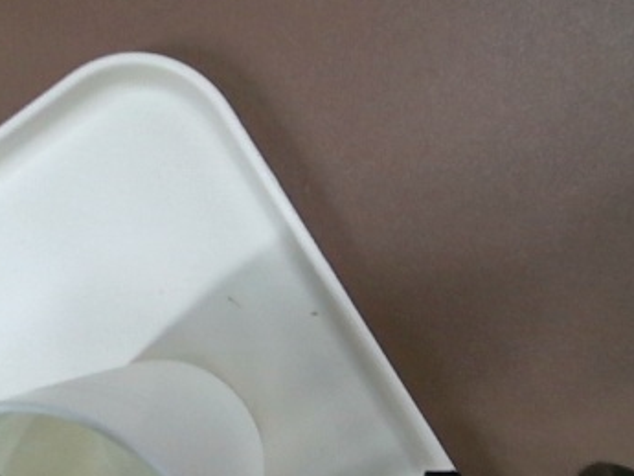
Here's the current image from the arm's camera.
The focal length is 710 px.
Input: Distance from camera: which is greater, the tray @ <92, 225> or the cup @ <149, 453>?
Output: tray
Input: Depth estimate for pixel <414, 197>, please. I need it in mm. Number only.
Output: 200
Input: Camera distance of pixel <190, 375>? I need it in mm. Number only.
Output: 198
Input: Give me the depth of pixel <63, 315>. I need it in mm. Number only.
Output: 212
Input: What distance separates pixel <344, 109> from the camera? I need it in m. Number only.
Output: 0.201
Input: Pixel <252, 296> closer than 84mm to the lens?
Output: No
